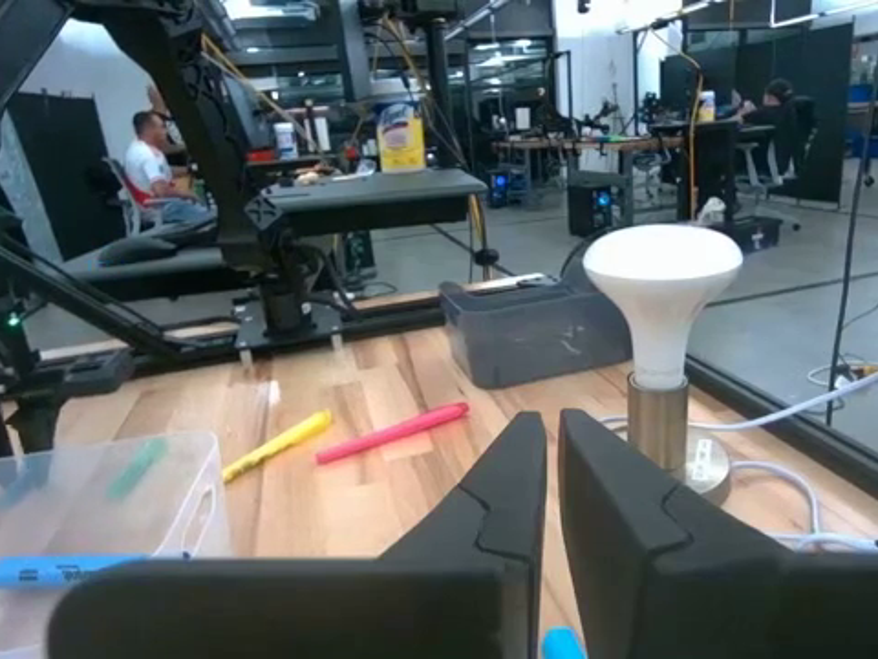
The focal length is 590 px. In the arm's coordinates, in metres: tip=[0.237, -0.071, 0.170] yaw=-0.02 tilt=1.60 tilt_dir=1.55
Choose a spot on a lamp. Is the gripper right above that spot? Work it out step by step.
Lamp: pixel (661, 266)
Where the gripper would land: below the image
Gap right in the image ≈ 0.080 m
Gap up in the image ≈ 0.233 m
Image right, in the arm's axes = (cos(yaw), sin(yaw)) = (cos(-0.02), sin(-0.02)) = (1.000, -0.020)
Image up, in the arm's axes = (-sin(yaw), cos(yaw)) = (0.020, 1.000)
Move = gap right × image right + gap up × image up = 0.080 × (1.000, -0.020) + 0.233 × (0.020, 1.000) = (0.085, 0.231) m
Goal = tip + move = (0.237, -0.071) + (0.085, 0.231) = (0.322, 0.160) m
Length of the move = √(0.085² + 0.231²) = 0.246 m
Lined up (within 0.02 m)? 0.246 ≥ 0.02, so no
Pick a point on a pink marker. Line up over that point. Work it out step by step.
Pink marker: pixel (450, 412)
Where the gripper would land: below the image
Gap right in the image ≈ -0.064 m
Gap up in the image ≈ 0.378 m
Image right, in the arm's axes = (cos(yaw), sin(yaw)) = (cos(-0.02), sin(-0.02)) = (1.000, -0.020)
Image up, in the arm's axes = (-sin(yaw), cos(yaw)) = (0.020, 1.000)
Move = gap right × image right + gap up × image up = -0.064 × (1.000, -0.020) + 0.378 × (0.020, 1.000) = (-0.056, 0.379) m
Goal = tip + move = (0.237, -0.071) + (-0.056, 0.379) = (0.181, 0.308) m
Length of the move = √((-0.056)² + 0.379²) = 0.383 m
Lined up to begin with (within 0.02 m)? 0.383 ≥ 0.02, so no
